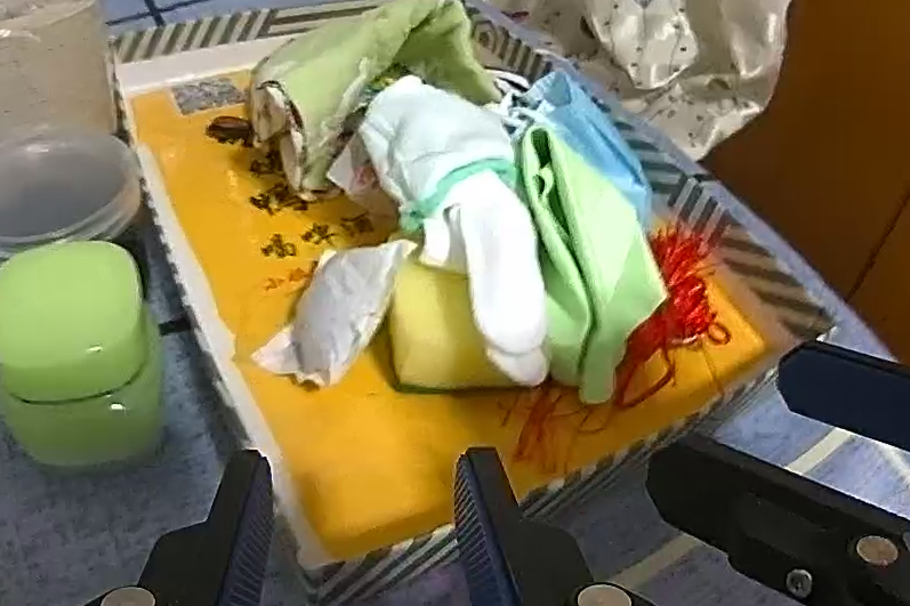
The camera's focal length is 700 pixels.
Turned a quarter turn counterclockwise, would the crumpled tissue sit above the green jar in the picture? yes
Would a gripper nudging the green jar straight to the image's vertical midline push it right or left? right
